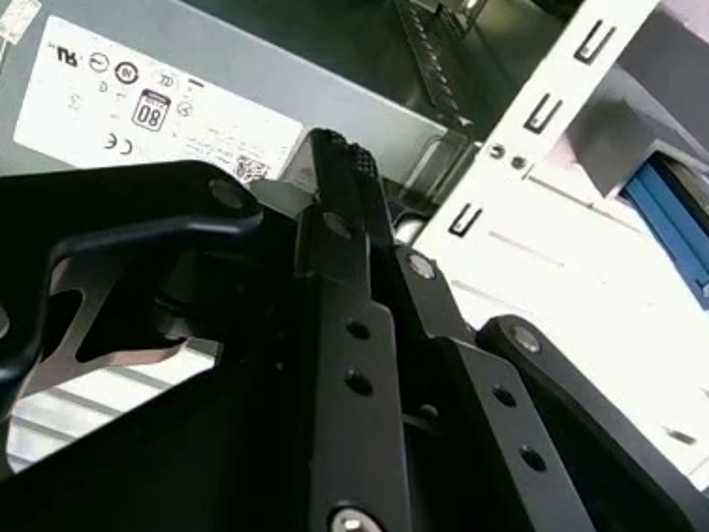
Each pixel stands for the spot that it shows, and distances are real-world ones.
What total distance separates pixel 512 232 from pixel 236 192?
0.333m

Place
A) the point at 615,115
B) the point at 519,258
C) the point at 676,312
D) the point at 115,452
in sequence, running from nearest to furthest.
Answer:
the point at 115,452 < the point at 615,115 < the point at 519,258 < the point at 676,312

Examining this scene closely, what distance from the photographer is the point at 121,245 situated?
3.71 inches

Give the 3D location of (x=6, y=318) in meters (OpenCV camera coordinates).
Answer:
(-0.035, 0.005, 0.072)

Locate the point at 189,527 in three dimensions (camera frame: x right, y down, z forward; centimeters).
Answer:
(-1.5, 2.4, 6.7)

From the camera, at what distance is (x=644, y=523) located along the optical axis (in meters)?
0.097

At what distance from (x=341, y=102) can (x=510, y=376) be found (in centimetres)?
12.8

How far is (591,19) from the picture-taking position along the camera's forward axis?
187 millimetres

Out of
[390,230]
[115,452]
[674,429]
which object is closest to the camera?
[115,452]

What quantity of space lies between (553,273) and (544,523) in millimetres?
388

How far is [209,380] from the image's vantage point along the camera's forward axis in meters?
0.087

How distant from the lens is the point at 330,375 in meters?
0.084

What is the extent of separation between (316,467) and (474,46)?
0.800 feet

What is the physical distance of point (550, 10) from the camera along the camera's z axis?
0.672ft

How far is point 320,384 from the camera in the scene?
8.1 centimetres

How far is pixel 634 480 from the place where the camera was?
0.100 metres

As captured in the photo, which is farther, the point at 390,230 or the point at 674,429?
the point at 674,429

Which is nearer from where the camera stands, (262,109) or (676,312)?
(262,109)

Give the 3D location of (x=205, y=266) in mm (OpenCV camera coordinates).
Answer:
(-23, 0, 112)

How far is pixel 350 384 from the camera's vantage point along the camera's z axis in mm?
87

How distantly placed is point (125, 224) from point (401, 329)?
4.4 centimetres

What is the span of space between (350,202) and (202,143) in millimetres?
95

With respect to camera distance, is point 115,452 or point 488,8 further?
point 488,8
